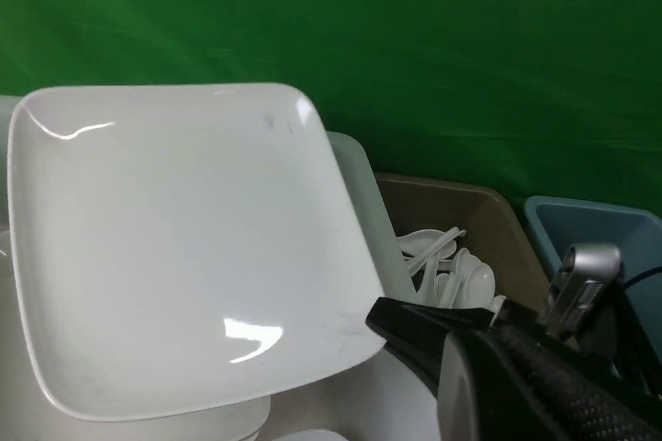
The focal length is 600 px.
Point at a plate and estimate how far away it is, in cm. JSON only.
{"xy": [199, 285], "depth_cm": 39.9}
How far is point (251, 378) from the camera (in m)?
0.377
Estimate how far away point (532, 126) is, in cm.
66.8
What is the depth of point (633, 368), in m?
0.745
